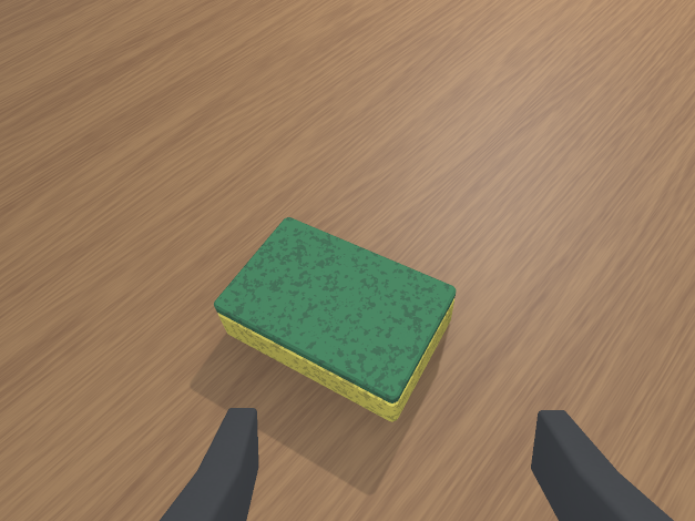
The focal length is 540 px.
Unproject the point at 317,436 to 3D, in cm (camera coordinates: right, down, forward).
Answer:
(-1.3, 7.6, 23.3)

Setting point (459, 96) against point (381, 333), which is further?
point (459, 96)

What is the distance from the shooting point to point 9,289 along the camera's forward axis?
0.953 feet

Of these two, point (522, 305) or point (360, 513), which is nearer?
point (360, 513)

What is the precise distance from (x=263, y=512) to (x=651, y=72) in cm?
36.8

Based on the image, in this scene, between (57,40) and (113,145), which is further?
(57,40)

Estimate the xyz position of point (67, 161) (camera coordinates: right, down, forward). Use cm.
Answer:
(-18.3, -6.5, 35.1)

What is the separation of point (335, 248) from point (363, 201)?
0.064m

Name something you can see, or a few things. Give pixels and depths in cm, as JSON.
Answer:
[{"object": "sponge", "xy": [338, 315], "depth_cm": 23.6}]

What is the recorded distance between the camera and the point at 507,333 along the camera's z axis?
0.841 ft

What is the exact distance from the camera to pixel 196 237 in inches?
11.99

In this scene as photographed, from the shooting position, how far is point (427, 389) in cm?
24.2

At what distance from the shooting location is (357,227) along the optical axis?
0.989 feet

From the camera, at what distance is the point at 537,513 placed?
0.686 feet

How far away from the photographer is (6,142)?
1.201ft

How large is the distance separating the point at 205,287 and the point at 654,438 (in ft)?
0.719

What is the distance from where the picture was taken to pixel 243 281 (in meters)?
0.250

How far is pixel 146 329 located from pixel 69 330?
4.0 cm
